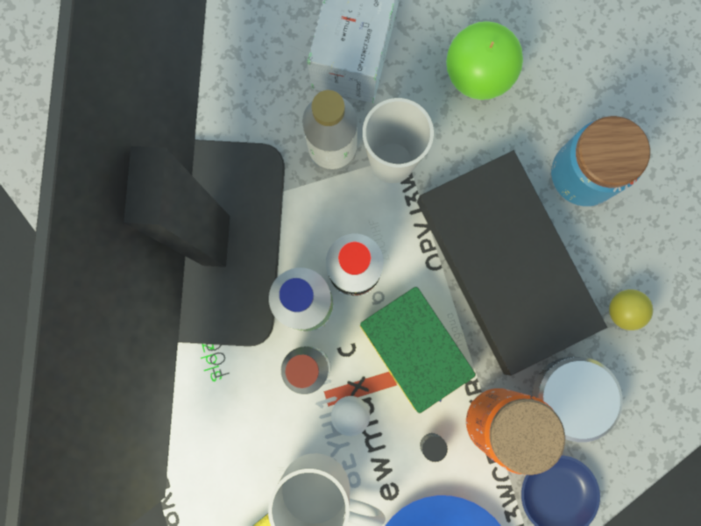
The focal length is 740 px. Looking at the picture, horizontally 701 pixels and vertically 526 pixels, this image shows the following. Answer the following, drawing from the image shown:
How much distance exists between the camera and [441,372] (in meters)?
0.741

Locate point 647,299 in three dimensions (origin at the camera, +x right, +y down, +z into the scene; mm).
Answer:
(302, 37, 751)

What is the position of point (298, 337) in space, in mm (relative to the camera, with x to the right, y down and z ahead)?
(-55, 79, 785)

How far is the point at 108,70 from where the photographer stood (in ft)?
1.551

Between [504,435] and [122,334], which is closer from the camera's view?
[122,334]

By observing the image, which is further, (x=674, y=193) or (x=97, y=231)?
(x=674, y=193)

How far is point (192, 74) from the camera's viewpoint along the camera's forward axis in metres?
0.697

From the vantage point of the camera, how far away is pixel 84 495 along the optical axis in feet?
1.552

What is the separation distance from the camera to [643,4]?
0.826 metres

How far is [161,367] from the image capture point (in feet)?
2.118

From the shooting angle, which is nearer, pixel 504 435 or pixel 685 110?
pixel 504 435

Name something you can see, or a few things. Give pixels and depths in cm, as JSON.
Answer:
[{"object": "ball", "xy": [631, 309], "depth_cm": 74.5}, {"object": "cap", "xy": [434, 447], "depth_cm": 74.2}, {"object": "mug", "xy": [318, 496], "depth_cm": 76.2}, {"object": "bottle", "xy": [330, 131], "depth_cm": 68.8}]

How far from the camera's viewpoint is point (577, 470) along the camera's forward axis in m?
0.759

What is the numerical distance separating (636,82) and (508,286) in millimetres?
278

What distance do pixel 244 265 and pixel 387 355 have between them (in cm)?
18.0

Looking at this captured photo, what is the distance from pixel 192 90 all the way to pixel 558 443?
0.463 m

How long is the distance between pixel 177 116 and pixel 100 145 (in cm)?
19.3

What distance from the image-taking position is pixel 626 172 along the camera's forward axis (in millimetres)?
704
